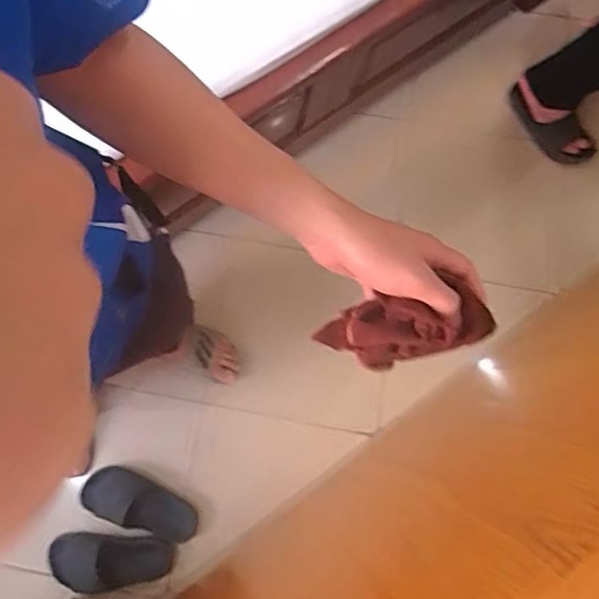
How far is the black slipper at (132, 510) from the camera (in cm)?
125.8
